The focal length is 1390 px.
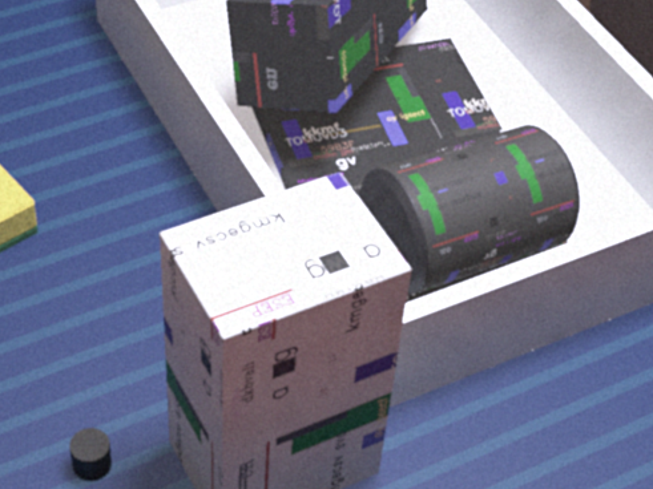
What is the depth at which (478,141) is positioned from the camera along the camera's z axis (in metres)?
0.800

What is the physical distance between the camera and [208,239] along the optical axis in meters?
0.624

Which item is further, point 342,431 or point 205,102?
point 205,102

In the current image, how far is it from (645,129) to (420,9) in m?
0.191

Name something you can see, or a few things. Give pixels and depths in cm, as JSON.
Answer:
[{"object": "can", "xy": [475, 203], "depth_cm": 76.7}, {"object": "box", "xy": [281, 348], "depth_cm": 61.4}, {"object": "cap", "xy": [91, 455], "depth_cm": 71.8}]

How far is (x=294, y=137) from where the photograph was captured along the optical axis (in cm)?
89.5

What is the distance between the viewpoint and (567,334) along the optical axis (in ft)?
2.667

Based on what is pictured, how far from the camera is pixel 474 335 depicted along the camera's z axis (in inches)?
30.01

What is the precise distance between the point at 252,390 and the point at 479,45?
0.436 metres

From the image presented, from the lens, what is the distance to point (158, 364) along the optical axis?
0.784 metres

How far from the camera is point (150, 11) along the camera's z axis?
875mm

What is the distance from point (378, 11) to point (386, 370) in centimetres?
29.7

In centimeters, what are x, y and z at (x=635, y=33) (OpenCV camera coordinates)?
(29.0, -19.8, 131.6)

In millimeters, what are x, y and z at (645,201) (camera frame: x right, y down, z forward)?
(203, -27, 888)

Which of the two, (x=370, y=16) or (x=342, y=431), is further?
(x=370, y=16)

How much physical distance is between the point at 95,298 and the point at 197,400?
0.568 feet

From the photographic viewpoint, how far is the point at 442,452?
0.756 meters
